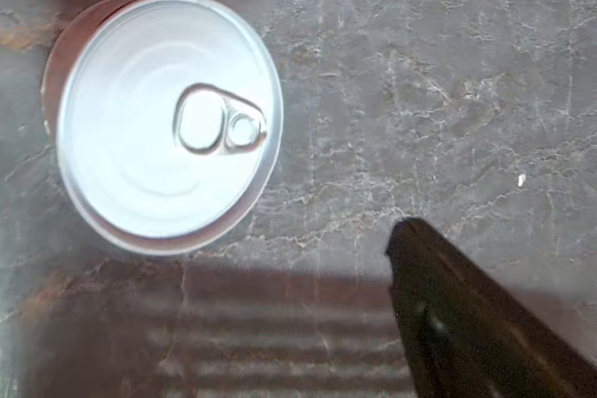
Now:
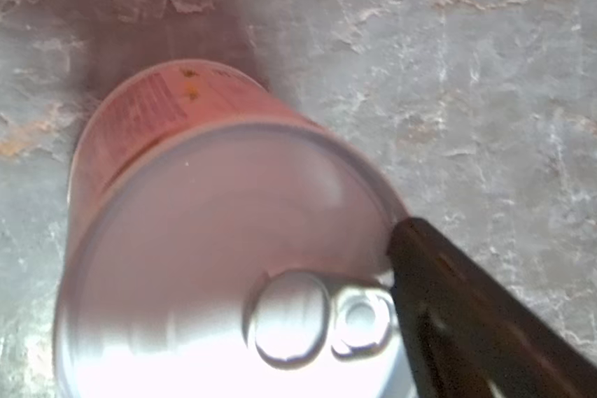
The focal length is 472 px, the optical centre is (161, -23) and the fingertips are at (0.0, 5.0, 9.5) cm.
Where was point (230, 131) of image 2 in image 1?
[175, 2]
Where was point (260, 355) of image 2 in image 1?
[182, 144]
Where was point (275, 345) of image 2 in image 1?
[191, 139]
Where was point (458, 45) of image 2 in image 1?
[331, 0]
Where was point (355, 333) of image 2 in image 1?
[240, 135]
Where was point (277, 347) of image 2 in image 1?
[193, 140]
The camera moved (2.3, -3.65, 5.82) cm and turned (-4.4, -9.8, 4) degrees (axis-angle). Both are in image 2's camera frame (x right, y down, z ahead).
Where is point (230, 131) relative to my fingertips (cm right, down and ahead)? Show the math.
Match in image 1: (175, 2)
Lens distortion: small
Without the rotation = (175, 2) rotated by (4.4, 9.8, -4) degrees = (257, -38)
Shift in y = -38 - 131 = -169 px
Pixels from centre = -38 - (-23) = -15 px
Depth = (focal length * move down - pixels from centre * move ahead) / shift = (472 * (-3.65) - (-15) * 5.82) / (-169) = (-1722.8 - (-87.3)) / (-169) = -1635.5 / (-169) = 9.7 cm
Right of the camera ≈ 1.4 cm
Down from the camera ≈ 2.9 cm
Offset = (right, down, depth) - fingertips = (1.4, 2.9, 9.7) - (0.0, 5.0, 9.5) = (1.4, -2.1, 0.2) cm
Between the fingers? no
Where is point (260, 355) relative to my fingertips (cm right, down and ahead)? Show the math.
Match in image 1: (182, 144)
Lens distortion: small
Without the rotation = (182, 144) rotated by (4.4, 9.8, -4) degrees = (273, 103)
Shift in y = 103 - 355 = -252 px
Pixels from centre = 103 - (-23) = 126 px
Depth = (focal length * move down - pixels from centre * move ahead) / shift = (472 * (-3.65) - 126 * 5.82) / (-252) = (-1722.8 - 733.32) / (-252) = -2456.12 / (-252) = 9.7 cm
Right of the camera ≈ 2.0 cm
Down from the camera ≈ 7.3 cm
Offset = (right, down, depth) - fingertips = (2.0, 7.3, 9.7) - (0.0, 5.0, 9.5) = (2.0, 2.3, 0.2) cm
Between the fingers? no
